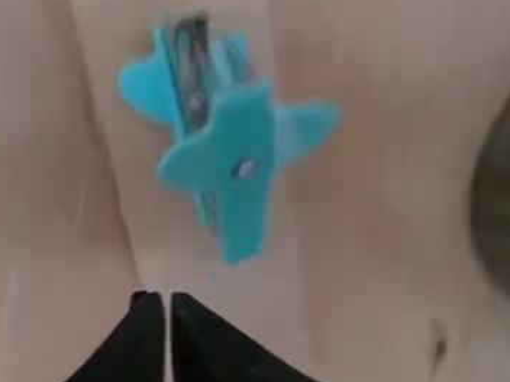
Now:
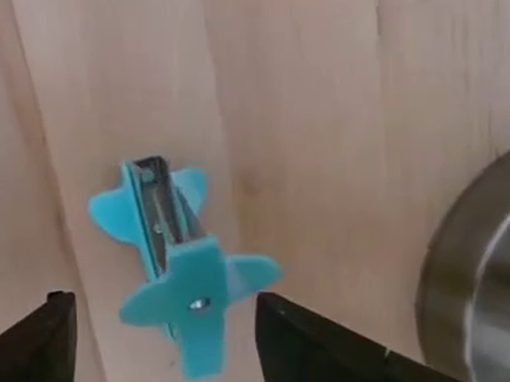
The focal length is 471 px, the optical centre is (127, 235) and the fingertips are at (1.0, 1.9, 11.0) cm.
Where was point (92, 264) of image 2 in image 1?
[123, 150]
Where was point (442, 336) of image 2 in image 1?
[499, 232]
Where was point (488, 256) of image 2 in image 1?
out of view
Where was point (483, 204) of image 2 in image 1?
out of view
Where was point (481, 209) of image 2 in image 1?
out of view
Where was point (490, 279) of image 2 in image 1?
out of view
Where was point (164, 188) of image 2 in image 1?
[202, 47]
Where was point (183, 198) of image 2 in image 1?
[230, 46]
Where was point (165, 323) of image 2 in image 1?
[200, 199]
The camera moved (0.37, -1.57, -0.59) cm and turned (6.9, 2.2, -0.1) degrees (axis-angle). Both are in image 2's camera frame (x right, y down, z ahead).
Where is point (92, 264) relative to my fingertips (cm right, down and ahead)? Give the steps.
In image 1: (123, 150)
Lens distortion: small
With the camera's turn undone = (123, 150) rotated by (-6.9, -2.2, 0.1) degrees = (105, 208)
Shift in y = 208 − 264 = -56 px
Pixels from centre = 208 − 235 = -27 px
Depth = (focal length × move down − pixels from centre × move ahead) / shift = (471 × (-1.57) − (-27) × (-0.59)) / (-56) = (-739.47 − 15.93) / (-56) = -755.4 / (-56) = 13.5 cm
Right of the camera = (x − centre x) × depth / focal length = (92 − 127) × 13.5 / 471 = -1.0 cm
Down from the camera = (y − centre y) × depth / focal length = (264 − 235) × 13.5 / 471 = 0.8 cm
Offset = (right, down, depth) − fingertips = (-1.0, 0.8, 13.5) − (1.0, 1.9, 11.0) = (-2.0, -1.1, 2.5) cm
If I closed now, would that point be between the fingertips? no
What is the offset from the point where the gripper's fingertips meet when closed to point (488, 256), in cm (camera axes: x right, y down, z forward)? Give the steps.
In image 1: out of view, so can't triangulate
Estimated depth ≈ 13.1 cm
Right of the camera ≈ 10.2 cm
Down from the camera ≈ 0.6 cm
Offset = (right, down, depth) − fingertips = (10.2, 0.6, 13.1) − (1.0, 1.9, 11.0) = (9.2, -1.3, 2.1) cm
If I closed now, would that point be between the fingertips? no
